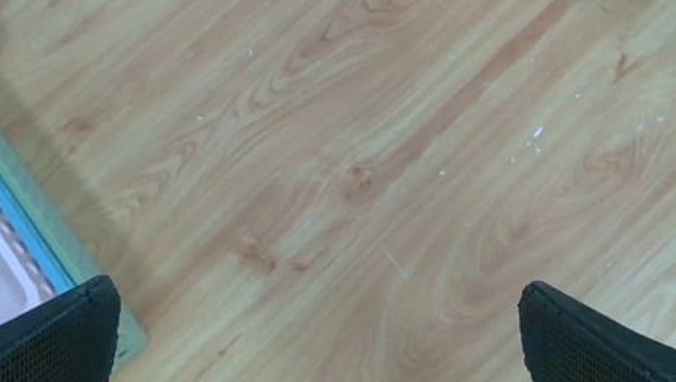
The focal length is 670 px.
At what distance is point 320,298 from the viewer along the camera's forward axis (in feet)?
1.462

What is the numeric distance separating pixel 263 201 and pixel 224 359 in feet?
0.367

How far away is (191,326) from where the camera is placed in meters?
0.451

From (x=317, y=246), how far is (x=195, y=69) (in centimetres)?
17.3

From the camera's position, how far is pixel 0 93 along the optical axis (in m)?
0.534

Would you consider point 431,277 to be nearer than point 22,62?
Yes

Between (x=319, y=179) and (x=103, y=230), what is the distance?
0.533 ft

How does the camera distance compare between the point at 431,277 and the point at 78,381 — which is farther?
the point at 431,277

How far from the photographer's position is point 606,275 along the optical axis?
0.424 metres

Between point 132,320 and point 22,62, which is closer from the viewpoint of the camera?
point 132,320

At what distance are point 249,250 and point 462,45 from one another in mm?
212

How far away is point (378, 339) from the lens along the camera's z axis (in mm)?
432

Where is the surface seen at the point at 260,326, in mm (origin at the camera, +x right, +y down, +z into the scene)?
(-52, 91, 445)

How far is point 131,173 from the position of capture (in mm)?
495

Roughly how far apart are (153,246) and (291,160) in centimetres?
11.6

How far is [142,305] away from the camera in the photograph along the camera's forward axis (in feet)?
1.514

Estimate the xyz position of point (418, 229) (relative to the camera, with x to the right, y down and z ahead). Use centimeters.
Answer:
(5.4, 2.6, 45.2)

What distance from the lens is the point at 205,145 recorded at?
0.493 m

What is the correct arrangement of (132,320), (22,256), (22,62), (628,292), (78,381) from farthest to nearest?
(22,62) > (132,320) > (628,292) > (22,256) > (78,381)

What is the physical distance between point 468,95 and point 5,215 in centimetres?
30.8

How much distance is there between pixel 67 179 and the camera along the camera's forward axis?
50.1 centimetres

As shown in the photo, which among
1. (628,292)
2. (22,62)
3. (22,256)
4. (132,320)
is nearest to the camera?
(22,256)

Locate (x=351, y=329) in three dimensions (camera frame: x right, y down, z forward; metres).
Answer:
(0.009, 0.091, 0.436)
